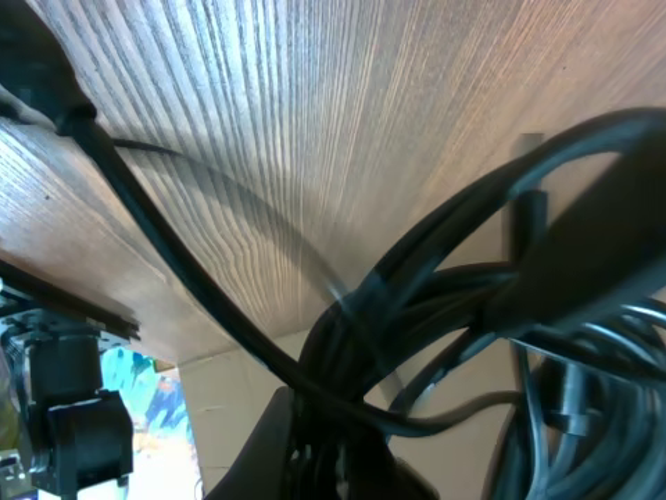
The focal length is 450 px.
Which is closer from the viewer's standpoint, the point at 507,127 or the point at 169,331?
the point at 507,127

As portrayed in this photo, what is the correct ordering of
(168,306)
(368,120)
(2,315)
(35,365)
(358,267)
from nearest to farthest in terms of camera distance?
(368,120) < (2,315) < (35,365) < (168,306) < (358,267)

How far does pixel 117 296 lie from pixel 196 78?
1.041 feet

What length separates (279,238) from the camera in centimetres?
43.5

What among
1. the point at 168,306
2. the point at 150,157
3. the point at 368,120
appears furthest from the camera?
the point at 168,306

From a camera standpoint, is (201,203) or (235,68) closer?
(235,68)

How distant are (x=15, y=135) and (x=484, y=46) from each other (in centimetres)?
25.2

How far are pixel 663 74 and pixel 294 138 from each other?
29.4cm

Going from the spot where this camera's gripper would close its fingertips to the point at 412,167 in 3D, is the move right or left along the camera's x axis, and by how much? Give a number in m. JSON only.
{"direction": "right", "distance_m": 0.070}

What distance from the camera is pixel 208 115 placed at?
0.795ft

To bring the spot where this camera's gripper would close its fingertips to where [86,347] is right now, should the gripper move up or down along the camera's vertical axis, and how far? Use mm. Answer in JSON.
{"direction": "down", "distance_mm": 61}

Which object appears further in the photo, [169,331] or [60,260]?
[169,331]

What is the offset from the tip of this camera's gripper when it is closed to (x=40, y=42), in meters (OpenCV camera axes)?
(-0.107, -0.113, 0.071)

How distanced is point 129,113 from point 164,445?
7.572 ft

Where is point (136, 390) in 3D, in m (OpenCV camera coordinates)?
(-0.989, 0.708, 2.222)

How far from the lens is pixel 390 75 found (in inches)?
10.13

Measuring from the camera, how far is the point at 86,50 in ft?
0.60

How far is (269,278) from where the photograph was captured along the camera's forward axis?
1.795ft

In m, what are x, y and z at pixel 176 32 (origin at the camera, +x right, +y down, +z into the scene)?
(-0.066, -0.092, 0.187)

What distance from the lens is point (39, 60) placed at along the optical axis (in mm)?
167

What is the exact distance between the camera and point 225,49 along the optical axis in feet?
0.67

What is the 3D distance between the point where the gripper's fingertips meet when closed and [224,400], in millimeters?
881

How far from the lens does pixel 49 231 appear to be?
0.992ft

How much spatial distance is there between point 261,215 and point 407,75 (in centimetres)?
17.3

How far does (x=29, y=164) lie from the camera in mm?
235

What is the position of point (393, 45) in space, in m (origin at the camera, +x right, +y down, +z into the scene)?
(0.031, -0.106, 0.234)

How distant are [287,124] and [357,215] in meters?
0.19
